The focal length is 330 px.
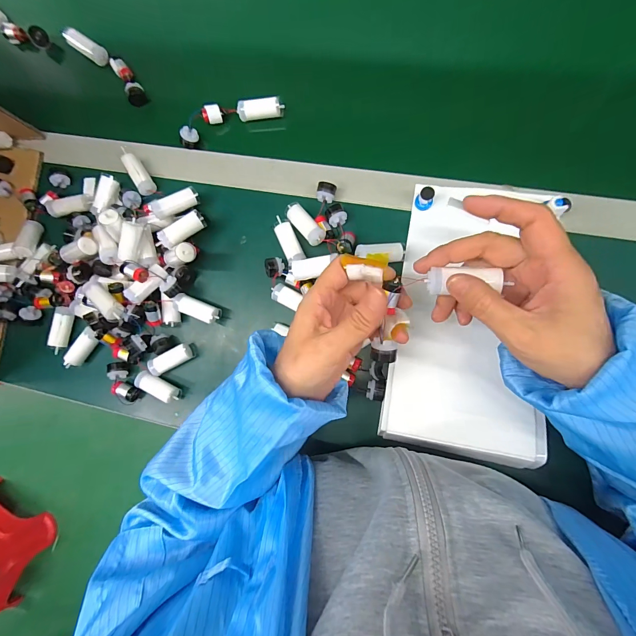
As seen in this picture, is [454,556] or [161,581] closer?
[454,556]

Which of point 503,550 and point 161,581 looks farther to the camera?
point 161,581

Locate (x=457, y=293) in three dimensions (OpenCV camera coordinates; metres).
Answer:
(0.096, -0.017, 0.223)

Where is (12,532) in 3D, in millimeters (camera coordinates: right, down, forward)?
(-1009, 709, 1075)

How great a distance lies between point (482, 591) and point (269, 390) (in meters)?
0.172

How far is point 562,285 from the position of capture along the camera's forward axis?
19.4 centimetres

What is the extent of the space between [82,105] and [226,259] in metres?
0.565

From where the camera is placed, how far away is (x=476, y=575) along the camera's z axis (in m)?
0.194

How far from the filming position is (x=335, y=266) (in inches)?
10.18

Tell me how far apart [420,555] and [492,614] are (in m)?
0.042

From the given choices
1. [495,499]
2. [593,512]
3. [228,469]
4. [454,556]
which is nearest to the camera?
[454,556]

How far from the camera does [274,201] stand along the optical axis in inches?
15.47

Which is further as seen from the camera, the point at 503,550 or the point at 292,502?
the point at 292,502

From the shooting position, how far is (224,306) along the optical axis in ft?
1.293

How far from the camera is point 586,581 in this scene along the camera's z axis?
18.8cm

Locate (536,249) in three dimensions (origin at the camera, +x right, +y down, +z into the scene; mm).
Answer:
(134, -42, 201)

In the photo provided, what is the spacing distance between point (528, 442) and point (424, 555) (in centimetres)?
17.3

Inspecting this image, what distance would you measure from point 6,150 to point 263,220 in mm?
361

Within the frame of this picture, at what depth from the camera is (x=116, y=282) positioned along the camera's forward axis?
370 mm

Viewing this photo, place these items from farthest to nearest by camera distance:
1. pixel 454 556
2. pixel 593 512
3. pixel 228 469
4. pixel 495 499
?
pixel 593 512, pixel 228 469, pixel 495 499, pixel 454 556

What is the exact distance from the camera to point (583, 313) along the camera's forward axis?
19.3cm

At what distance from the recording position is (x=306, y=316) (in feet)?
0.806

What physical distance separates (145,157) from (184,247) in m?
0.159
